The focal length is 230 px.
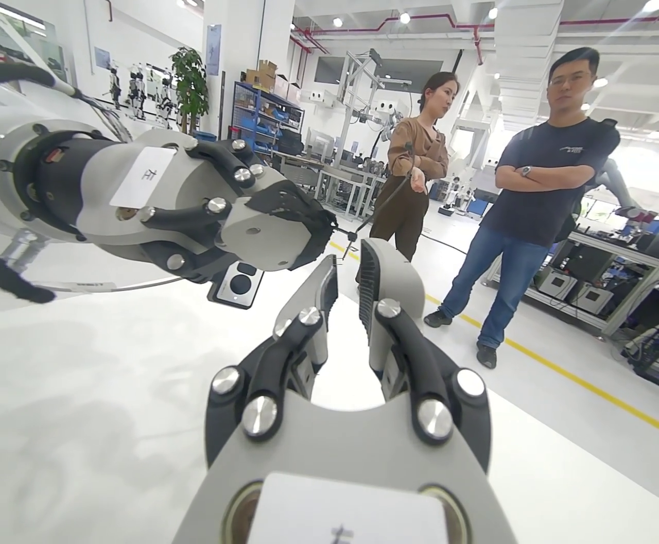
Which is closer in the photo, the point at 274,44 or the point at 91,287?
the point at 91,287

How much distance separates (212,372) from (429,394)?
31.3 centimetres

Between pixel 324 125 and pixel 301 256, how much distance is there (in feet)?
18.735

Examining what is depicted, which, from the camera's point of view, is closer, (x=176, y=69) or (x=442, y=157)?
(x=442, y=157)

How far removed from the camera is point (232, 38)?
3.769m

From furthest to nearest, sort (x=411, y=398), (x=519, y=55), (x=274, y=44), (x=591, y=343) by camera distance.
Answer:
1. (x=274, y=44)
2. (x=519, y=55)
3. (x=591, y=343)
4. (x=411, y=398)

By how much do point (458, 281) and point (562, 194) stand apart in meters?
0.752

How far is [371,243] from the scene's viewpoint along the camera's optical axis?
4.44 inches

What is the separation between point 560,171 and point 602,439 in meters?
1.417

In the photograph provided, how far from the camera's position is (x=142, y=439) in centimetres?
20.9

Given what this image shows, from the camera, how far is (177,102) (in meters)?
4.167

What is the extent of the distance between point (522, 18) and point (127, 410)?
4.808 meters

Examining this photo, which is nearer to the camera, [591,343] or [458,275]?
[458,275]

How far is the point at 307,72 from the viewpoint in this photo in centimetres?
576.6

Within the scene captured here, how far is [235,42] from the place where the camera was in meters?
3.805

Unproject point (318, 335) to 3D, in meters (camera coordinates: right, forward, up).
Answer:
(-0.011, 0.082, -0.029)

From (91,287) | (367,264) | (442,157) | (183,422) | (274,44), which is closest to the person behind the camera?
(367,264)

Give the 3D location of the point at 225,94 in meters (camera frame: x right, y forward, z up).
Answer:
(-2.174, 4.037, 2.819)

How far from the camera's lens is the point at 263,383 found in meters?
0.064

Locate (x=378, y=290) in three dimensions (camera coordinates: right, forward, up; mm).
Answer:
(12, 95, -15)

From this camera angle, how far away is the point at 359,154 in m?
4.546

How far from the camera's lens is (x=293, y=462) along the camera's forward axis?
5.1 centimetres

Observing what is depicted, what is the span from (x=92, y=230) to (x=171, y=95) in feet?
20.519
